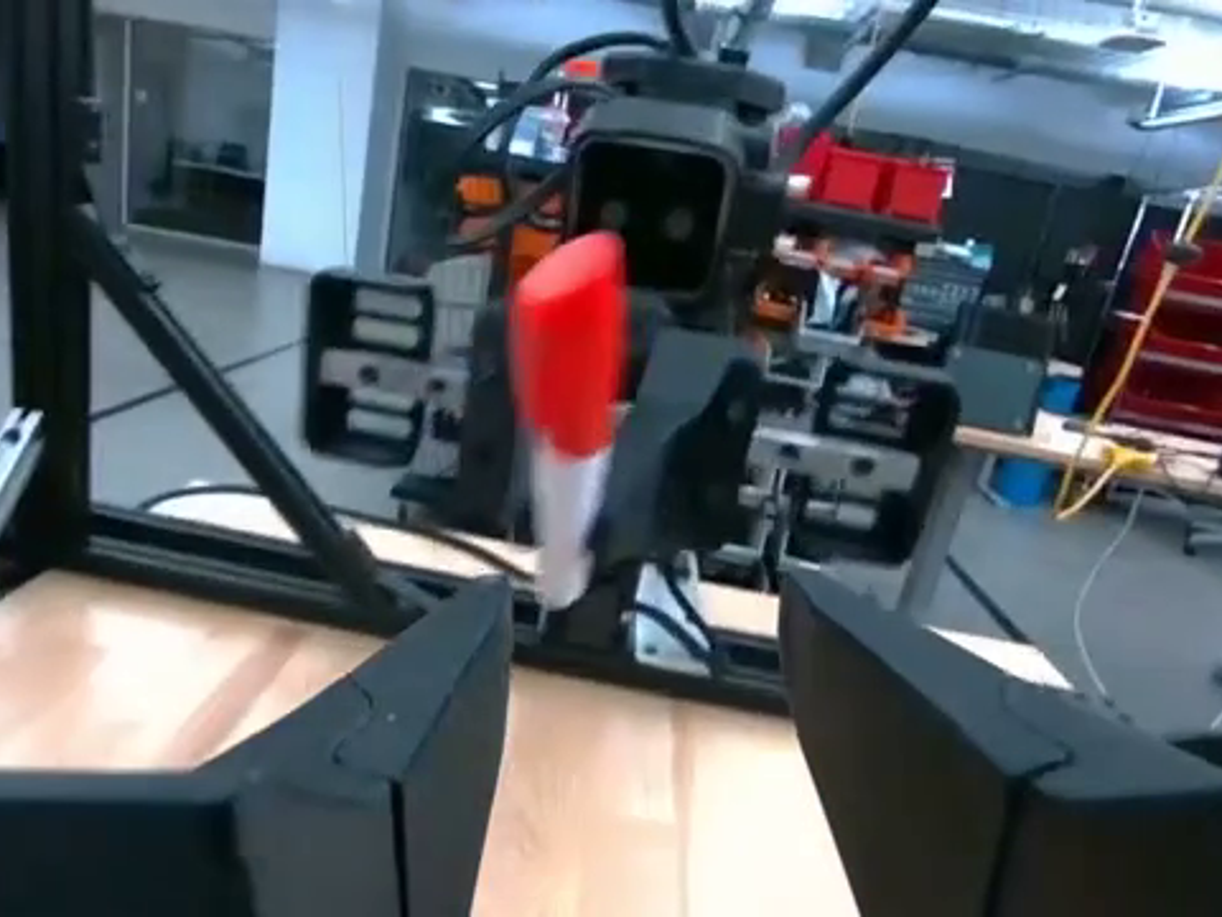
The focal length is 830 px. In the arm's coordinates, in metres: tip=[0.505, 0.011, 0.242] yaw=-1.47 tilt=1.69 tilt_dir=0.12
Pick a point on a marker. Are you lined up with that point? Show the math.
Marker: at (568, 304)
Going straight down, the gripper lands: below the image
Gap right in the image ~ -0.015 m
Gap up in the image ~ 0.017 m
Image right, in the arm's axes = (cos(yaw), sin(yaw)) = (cos(-1.47), sin(-1.47)) = (0.101, -0.995)
Image up, in the arm's axes = (-sin(yaw), cos(yaw)) = (0.995, 0.101)
Move = gap right * image right + gap up * image up = -0.015 * (0.101, -0.995) + 0.017 * (0.995, 0.101) = (0.015, 0.017) m
Target = tip + move = (0.505, 0.011) + (0.015, 0.017) = (0.520, 0.028) m
Length of the move = sqrt(0.015**2 + 0.017**2) = 0.023 m
Lined up (within 0.02 m)? 0.023 >= 0.02, so no
